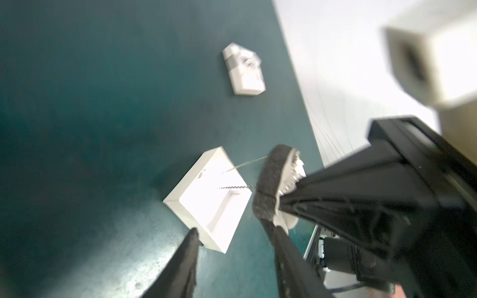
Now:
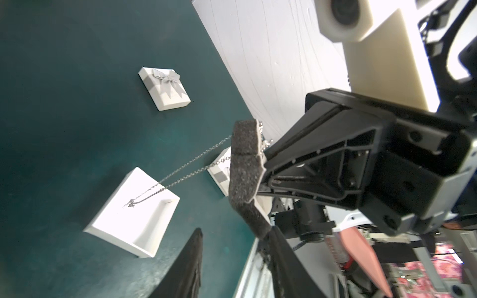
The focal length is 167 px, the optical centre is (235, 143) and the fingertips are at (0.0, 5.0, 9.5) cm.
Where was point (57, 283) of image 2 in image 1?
[134, 251]
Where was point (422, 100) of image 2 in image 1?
out of view
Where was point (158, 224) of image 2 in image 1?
[223, 215]
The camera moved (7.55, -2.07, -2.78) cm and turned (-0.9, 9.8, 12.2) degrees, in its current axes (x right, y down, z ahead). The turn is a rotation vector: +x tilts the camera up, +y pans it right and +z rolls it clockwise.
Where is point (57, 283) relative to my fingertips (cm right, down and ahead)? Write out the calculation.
Match in image 1: (134, 251)
Lens distortion: small
Without the rotation = (134, 251) rotated by (0.9, -9.8, -12.2) degrees = (121, 284)
Disparity in x = 121 - 57 = 64 px
Pixels from centre = 121 - 235 = -114 px
Depth = (focal length × move right - pixels from centre × move ahead) / disparity = (167 × 7.55 - (-114) × (-2.78)) / 64 = (1260.85 - 316.92) / 64 = 943.93 / 64 = 14.7 cm
Right of the camera ≈ -15.7 cm
Down from the camera ≈ 11.6 cm
From the fingertips = (right, down, depth) - fingertips = (-15.7, 11.6, 14.7) - (0.0, 5.0, 9.5) = (-15.7, 6.6, 5.2) cm
Is that point where the fingertips would close? no
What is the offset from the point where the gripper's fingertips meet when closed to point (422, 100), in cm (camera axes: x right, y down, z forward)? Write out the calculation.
Match in image 1: out of view, so can't triangulate
Depth ≈ 8.4 cm
Right of the camera ≈ 9.4 cm
Down from the camera ≈ -2.0 cm
From the fingertips = (right, down, depth) - fingertips = (9.4, -2.0, 8.4) - (0.0, 5.0, 9.5) = (9.4, -7.0, -1.1) cm
Is that point where the fingertips would close? no
